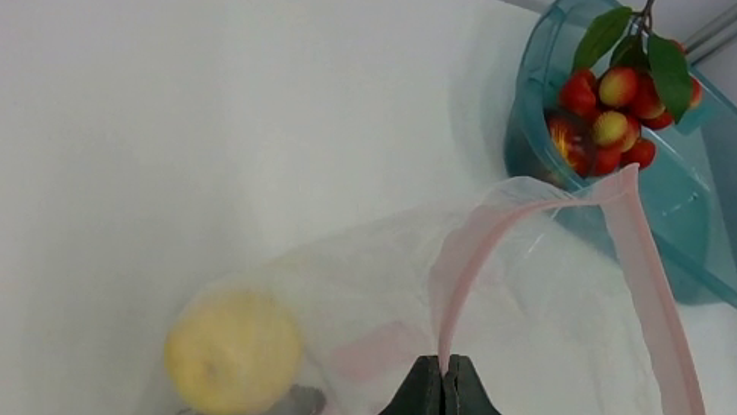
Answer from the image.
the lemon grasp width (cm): 7
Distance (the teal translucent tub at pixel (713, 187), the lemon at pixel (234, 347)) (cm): 65
